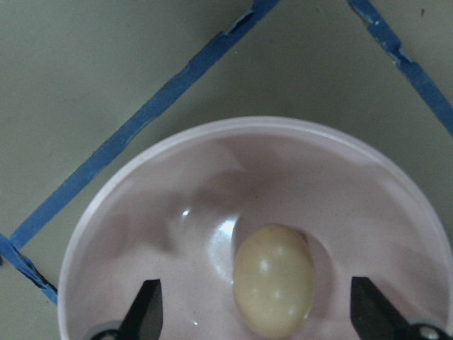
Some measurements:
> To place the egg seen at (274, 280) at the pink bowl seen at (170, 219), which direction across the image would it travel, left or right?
Left
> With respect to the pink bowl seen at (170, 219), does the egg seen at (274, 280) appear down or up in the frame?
Down
